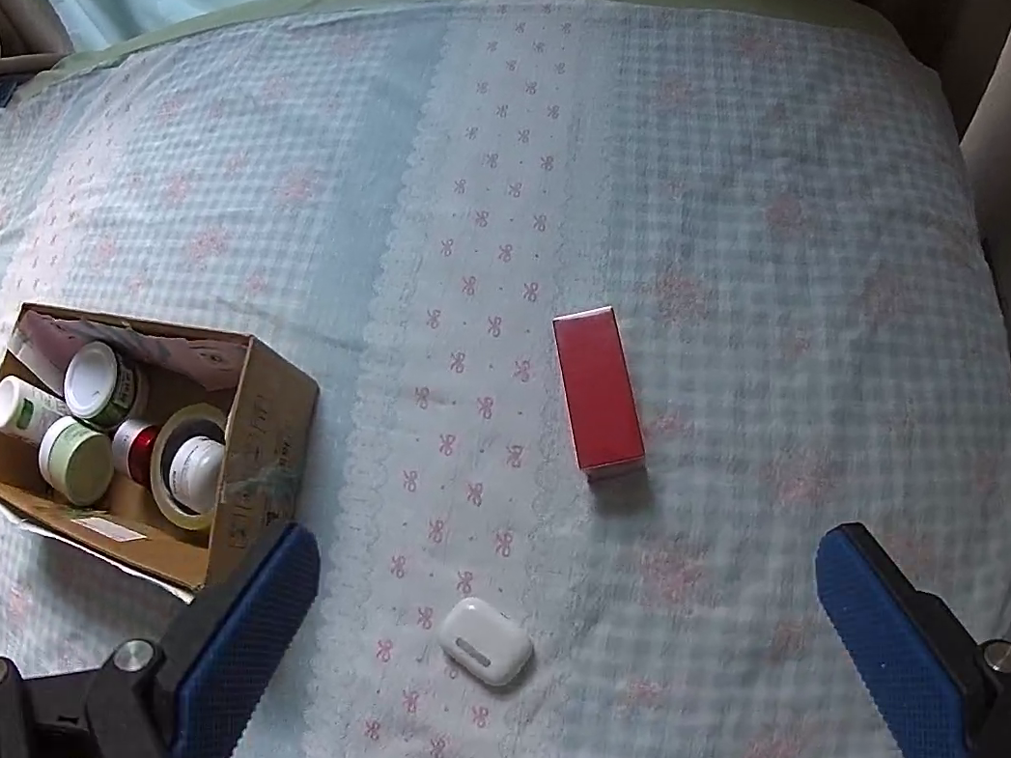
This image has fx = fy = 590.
Sanity check: how long is the red box really?
Answer:
roughly 10.5cm
Do you know how wide the red box is?
Answer:
roughly 4.0cm
Measure the straight-line distance from the small white case seen at (478, 634) to the red box seen at (597, 385).
Answer:
roughly 17.4cm
Depth reading at the red box?
Answer:
roughly 36.6cm
